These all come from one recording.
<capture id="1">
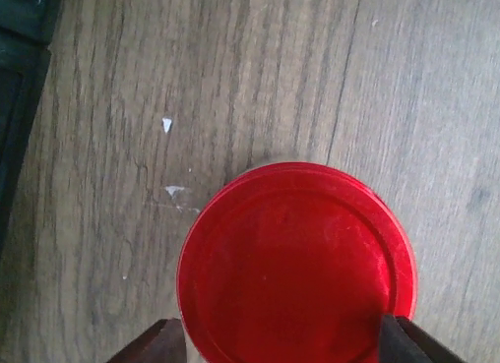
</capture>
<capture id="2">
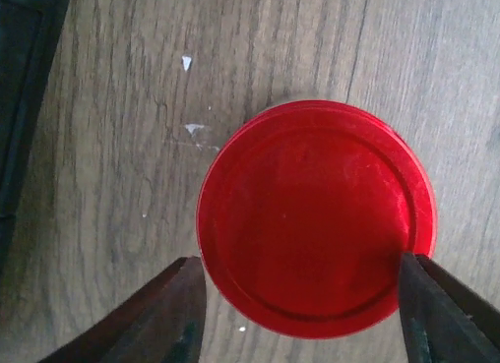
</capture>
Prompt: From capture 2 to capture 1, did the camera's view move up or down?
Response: up

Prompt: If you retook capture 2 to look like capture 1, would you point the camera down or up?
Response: up

